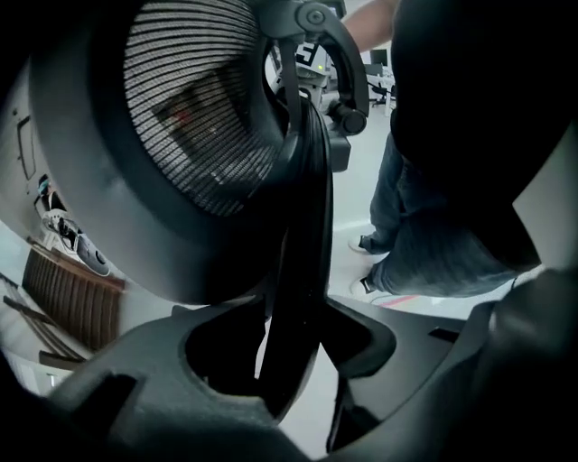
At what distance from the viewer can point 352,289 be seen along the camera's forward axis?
2.843 feet

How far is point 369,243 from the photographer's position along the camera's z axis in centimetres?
86.9

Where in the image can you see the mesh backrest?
(199, 118)

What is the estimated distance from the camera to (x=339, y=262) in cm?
101.2

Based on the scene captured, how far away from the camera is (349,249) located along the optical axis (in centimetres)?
103.2
